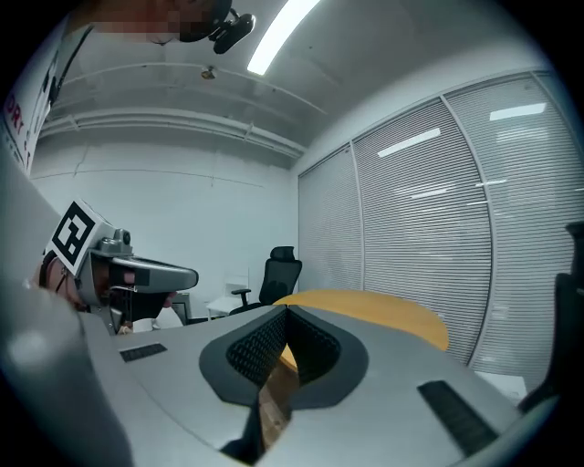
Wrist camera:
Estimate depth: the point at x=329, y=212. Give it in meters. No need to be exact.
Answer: 1.53 m.
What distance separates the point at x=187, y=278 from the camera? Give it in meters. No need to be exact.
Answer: 0.15 m.
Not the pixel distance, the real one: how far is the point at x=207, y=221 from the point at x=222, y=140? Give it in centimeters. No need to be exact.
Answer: 129 cm.
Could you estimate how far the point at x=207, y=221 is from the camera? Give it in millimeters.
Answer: 1594 mm.
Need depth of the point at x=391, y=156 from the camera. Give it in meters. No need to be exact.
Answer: 0.90 m.
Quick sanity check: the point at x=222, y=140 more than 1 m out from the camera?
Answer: Yes.
